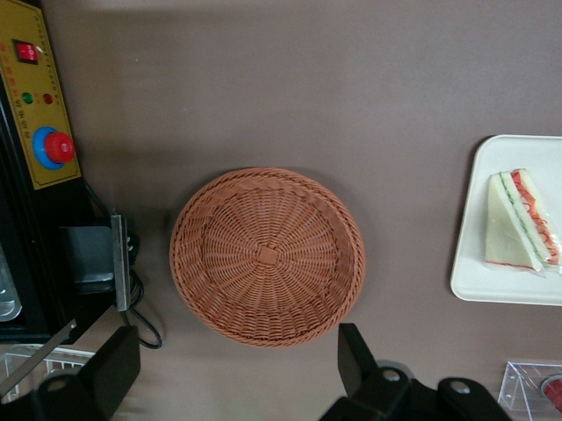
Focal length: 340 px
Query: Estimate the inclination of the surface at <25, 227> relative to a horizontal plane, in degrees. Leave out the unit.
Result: 42
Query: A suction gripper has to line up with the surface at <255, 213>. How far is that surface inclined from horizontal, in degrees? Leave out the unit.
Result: 1
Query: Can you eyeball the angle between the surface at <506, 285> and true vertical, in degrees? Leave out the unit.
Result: 89
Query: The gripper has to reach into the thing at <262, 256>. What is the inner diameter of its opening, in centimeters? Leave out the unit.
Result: 27.3
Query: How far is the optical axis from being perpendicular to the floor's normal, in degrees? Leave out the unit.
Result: 72
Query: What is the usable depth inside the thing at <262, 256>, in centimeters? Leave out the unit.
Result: 4.3
